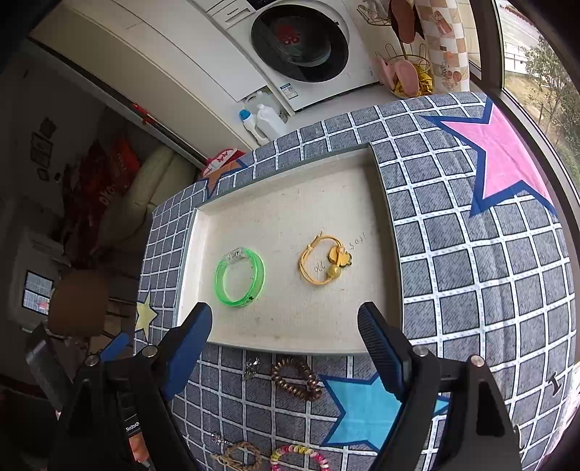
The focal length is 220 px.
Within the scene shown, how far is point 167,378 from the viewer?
0.06 meters

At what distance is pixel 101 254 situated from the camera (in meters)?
1.45

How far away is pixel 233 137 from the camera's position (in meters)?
1.11

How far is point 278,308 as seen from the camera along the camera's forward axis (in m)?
0.24

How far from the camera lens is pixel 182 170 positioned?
1.26 m

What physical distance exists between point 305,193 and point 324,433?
28.5 cm

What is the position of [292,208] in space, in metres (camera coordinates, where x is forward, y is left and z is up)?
(0.282, -0.012, 0.050)

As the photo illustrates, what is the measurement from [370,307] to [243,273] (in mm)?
211

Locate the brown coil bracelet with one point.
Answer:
(297, 378)

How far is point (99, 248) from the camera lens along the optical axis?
144.1 centimetres

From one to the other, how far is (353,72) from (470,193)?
4.023 ft

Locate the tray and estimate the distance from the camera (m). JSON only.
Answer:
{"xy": [290, 202], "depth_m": 0.289}

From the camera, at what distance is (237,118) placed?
115.0 cm

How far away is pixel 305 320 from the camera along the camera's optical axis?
22.3 centimetres

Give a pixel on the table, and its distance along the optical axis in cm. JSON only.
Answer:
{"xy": [470, 271], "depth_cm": 15.0}

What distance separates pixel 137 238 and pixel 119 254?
52.6cm

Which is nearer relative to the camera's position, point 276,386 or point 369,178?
point 276,386

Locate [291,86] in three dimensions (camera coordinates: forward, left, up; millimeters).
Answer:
(1062, -49, 952)

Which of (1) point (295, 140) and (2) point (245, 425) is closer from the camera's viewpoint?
(2) point (245, 425)

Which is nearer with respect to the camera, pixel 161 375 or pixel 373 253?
pixel 161 375
